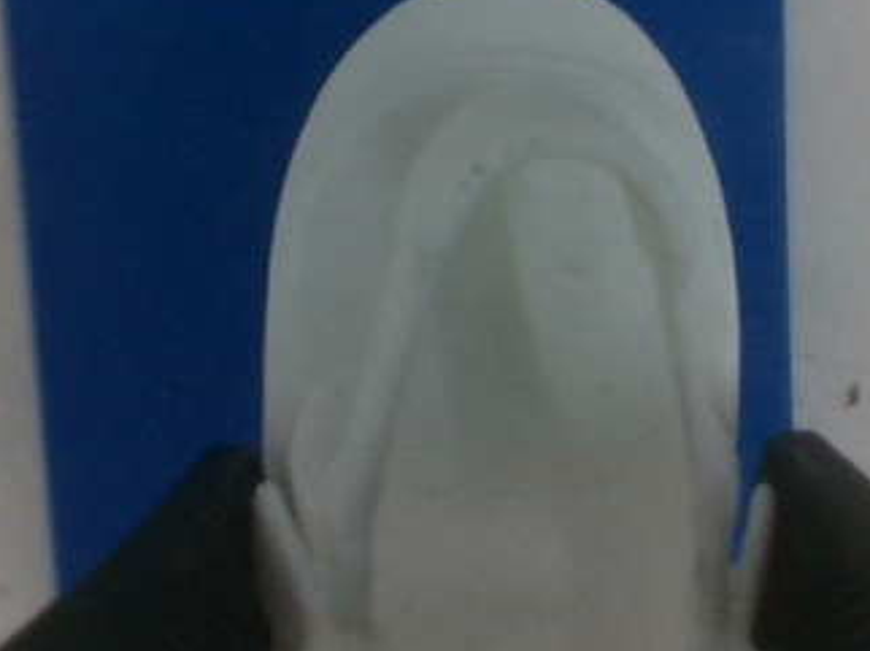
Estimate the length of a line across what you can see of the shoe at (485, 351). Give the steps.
Actual size ≈ 5.9 cm
Endpoints: (264, 357), (737, 345)
Size in the image = sqrt((737 - 264)^2 + (357 - 345)^2) = 473 px
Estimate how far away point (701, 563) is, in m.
0.122
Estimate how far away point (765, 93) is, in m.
0.151
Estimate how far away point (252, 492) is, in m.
0.113
